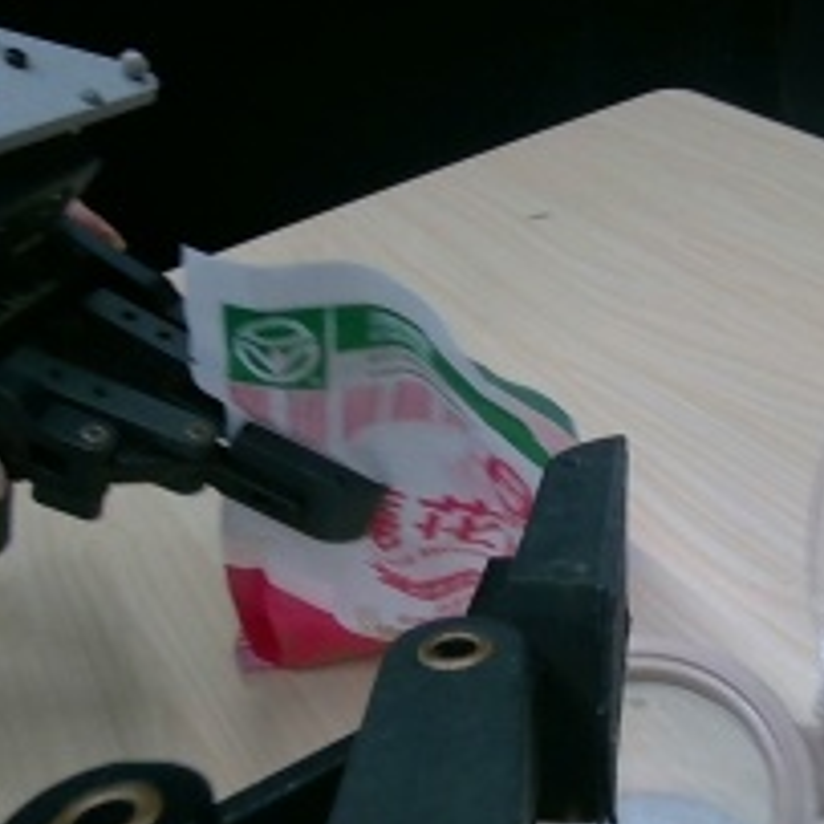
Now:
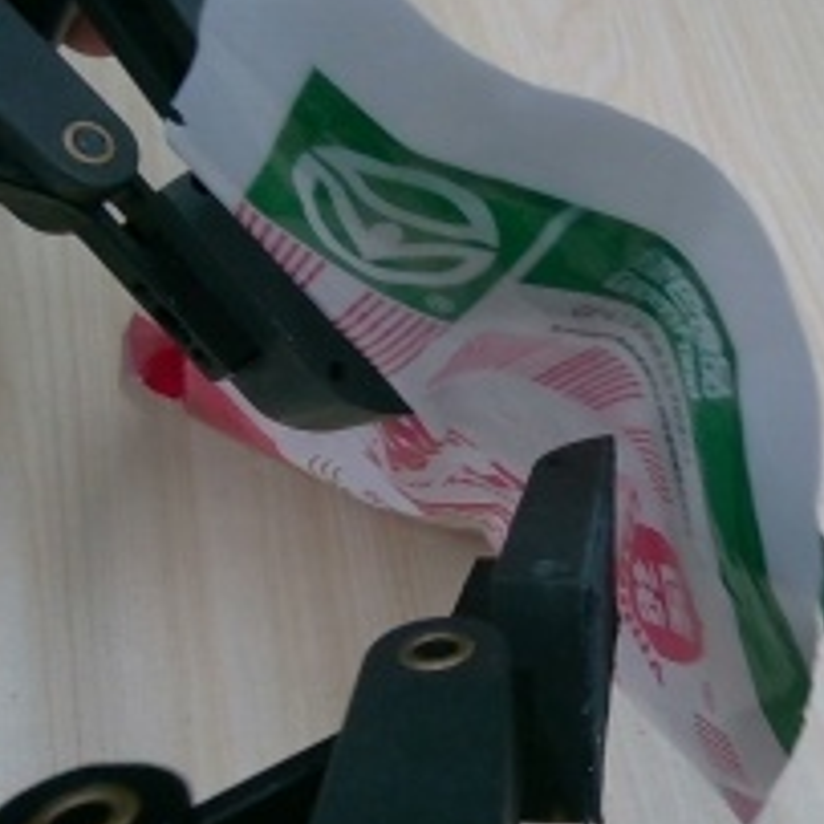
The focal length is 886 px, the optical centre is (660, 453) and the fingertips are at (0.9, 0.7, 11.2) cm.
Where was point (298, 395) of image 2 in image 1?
[332, 512]
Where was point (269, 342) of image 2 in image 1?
[309, 486]
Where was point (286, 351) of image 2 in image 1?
[318, 487]
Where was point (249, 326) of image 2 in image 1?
[294, 483]
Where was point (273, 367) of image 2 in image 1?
[316, 504]
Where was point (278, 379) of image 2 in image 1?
[320, 511]
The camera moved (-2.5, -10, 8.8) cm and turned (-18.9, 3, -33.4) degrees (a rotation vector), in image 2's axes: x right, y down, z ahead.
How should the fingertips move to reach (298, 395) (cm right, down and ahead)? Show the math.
Match in image 1: (332, 512)
Lens distortion: small
Without the rotation = (332, 512) rotated by (18.9, -3, 33.4) degrees = (367, 2)
Parallax in y = 2 - 395 = -393 px
Pixels from centre = 2 - 453 = -451 px
Depth = (focal length * move down - pixels from centre * move ahead) / parallax = (886 * (-10) - (-451) * 8.8) / (-393) = (-8860 - (-3968.8)) / (-393) = -4891.2 / (-393) = 12.4 cm
Right of the camera = (x - centre x) * depth / focal length = (298 - 660) * 12.4 / 886 = -5.1 cm
Down from the camera = (y - centre y) * depth / focal length = (395 - 453) * 12.4 / 886 = -0.8 cm
From the fingertips = (right, down, depth) - fingertips = (-5.1, -0.8, 12.4) - (0.9, 0.7, 11.2) = (-6.0, -1.5, 1.2) cm
Is that point where the fingertips would close? no
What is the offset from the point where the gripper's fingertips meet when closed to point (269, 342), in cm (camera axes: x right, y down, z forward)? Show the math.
Match in image 1: (309, 486)
Lens distortion: small
Without the rotation = (309, 486) rotated by (18.9, -3, 33.4) degrees = (358, -40)
Parallax in y = -40 - 342 = -382 px
Pixels from centre = -40 - 453 = -493 px
Depth = (focal length * move down - pixels from centre * move ahead) / parallax = (886 * (-10) - (-493) * 8.8) / (-382) = (-8860 - (-4338.4)) / (-382) = -4521.6 / (-382) = 11.8 cm
Right of the camera = (x - centre x) * depth / focal length = (269 - 660) * 11.8 / 886 = -5.2 cm
Down from the camera = (y - centre y) * depth / focal length = (342 - 453) * 11.8 / 886 = -1.5 cm
From the fingertips = (right, down, depth) - fingertips = (-5.2, -1.5, 11.8) - (0.9, 0.7, 11.2) = (-6.1, -2.2, 0.6) cm
Is that point where the fingertips would close? no
